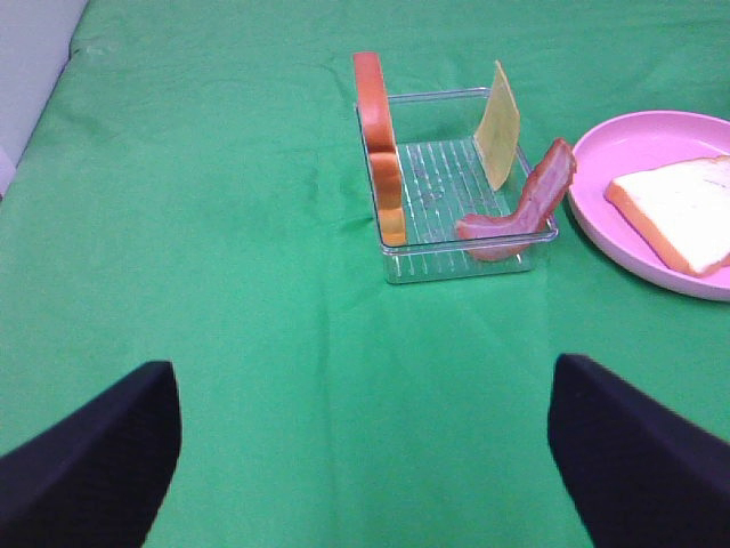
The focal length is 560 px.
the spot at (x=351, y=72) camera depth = 25 inches
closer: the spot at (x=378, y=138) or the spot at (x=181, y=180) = the spot at (x=378, y=138)
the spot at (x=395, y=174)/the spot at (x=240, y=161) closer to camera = the spot at (x=395, y=174)
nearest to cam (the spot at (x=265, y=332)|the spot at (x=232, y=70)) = the spot at (x=265, y=332)
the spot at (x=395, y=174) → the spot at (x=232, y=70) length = 13 inches
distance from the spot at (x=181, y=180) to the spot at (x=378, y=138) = 9 inches
